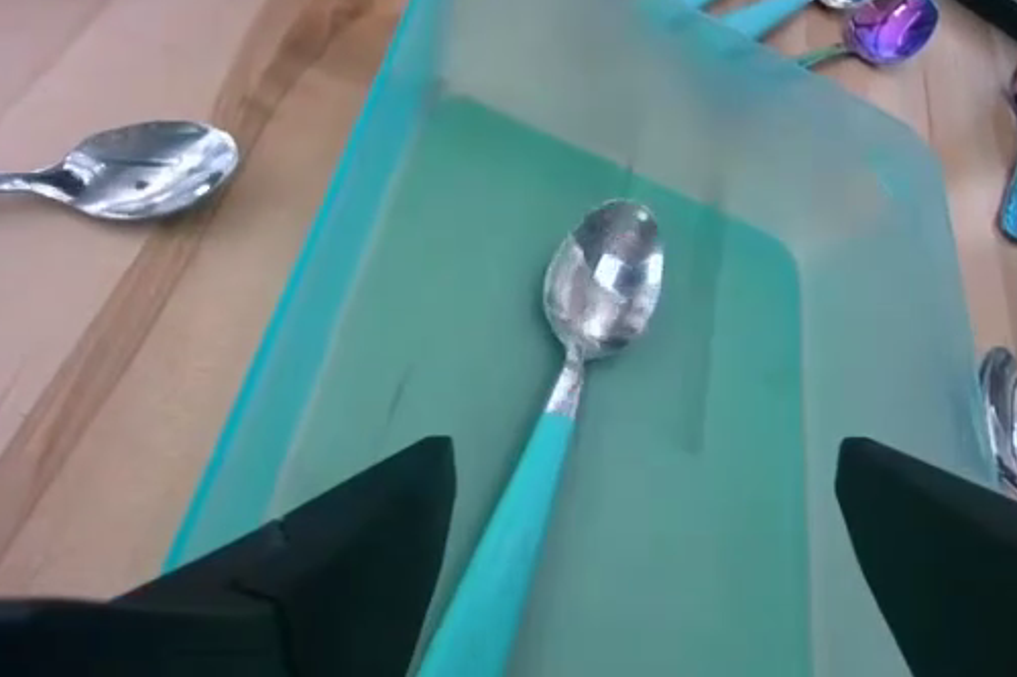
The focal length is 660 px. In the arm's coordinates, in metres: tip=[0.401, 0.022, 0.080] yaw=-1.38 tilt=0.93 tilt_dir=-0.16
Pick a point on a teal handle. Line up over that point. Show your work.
Teal handle: pixel (515, 531)
Going straight down, the gripper lands at: (507, 552)
Error right in the picture ≈ 0.001 m
Error up in the picture ≈ 0.006 m
Picture right, in the arm's axes = (cos(yaw), sin(yaw)) = (cos(-1.38), sin(-1.38)) = (0.190, -0.982)
Picture up, in the arm's axes = (-sin(yaw), cos(yaw)) = (0.982, 0.190)
Move = error right * picture right + error up * picture up = 0.001 * (0.190, -0.982) + 0.006 * (0.982, 0.190) = (0.006, 0.000) m
New position = tip + move = (0.401, 0.022) + (0.006, 0.000) = (0.407, 0.022) m
Length of the move = sqrt(0.006^2 + 0.000^2) = 0.006 m
Already lined up (within 0.02 m)? 0.006 < 0.02, so yes
